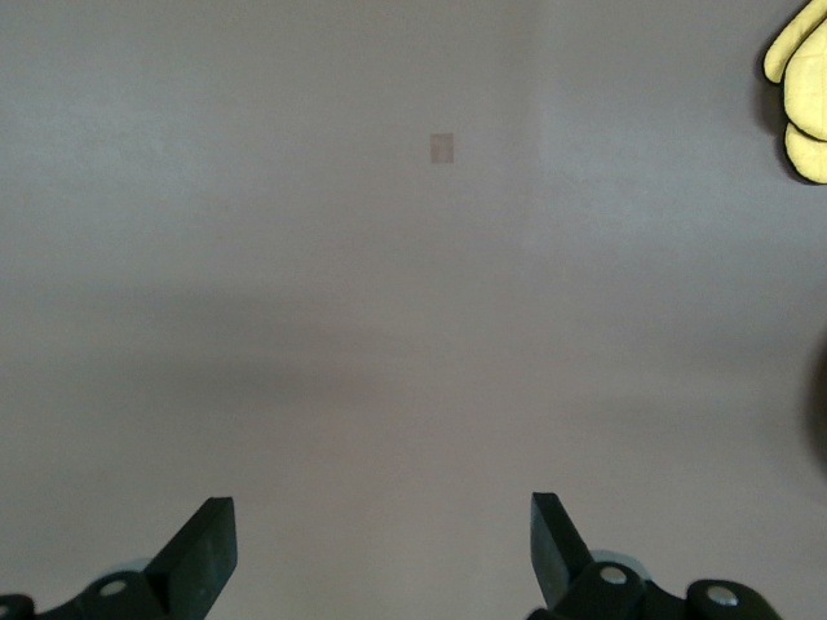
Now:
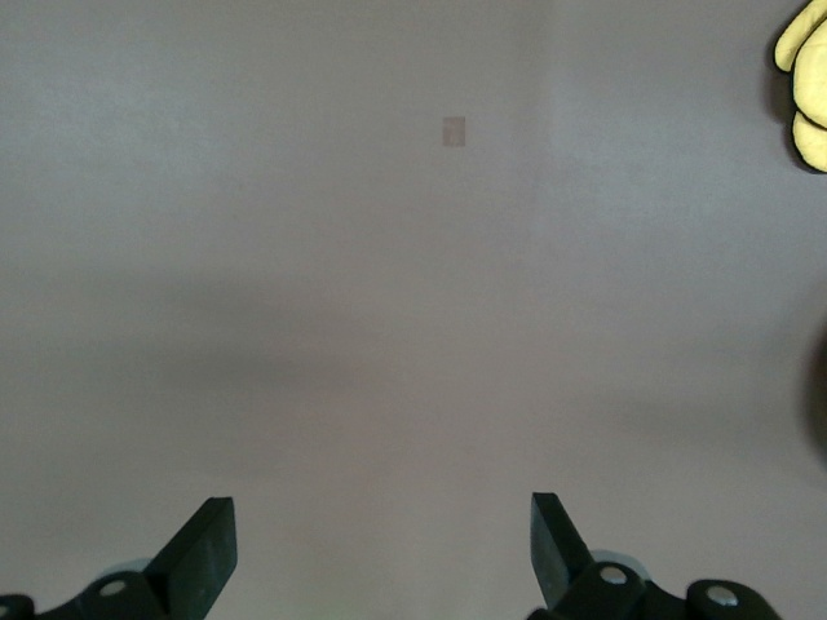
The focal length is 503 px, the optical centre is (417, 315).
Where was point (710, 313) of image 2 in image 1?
[706, 327]
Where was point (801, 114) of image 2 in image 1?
[793, 125]
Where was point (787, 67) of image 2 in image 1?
[777, 79]
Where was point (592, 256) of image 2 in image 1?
[585, 271]
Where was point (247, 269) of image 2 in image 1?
[234, 290]
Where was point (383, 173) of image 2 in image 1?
[371, 191]
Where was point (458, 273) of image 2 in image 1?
[449, 291]
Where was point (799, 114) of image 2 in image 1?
[790, 125]
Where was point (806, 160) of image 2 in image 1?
[800, 171]
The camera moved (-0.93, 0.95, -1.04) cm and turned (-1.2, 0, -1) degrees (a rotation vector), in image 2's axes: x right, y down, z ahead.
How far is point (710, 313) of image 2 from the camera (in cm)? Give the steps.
In image 1: (706, 327)
Lens distortion: small
With the camera's turn undone = (706, 327) rotated by (1.2, 0, 1) degrees = (706, 322)
Parallax in y = 322 - 313 = 9 px, too small to triangulate
Depth ≈ 55.6 cm
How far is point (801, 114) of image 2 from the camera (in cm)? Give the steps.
In image 1: (793, 125)
Lens distortion: small
With the camera's turn undone = (793, 125) rotated by (1.2, 0, 1) degrees = (799, 120)
Parallax in y = 120 - 114 = 6 px, too small to triangulate
Depth ≈ 49.9 cm
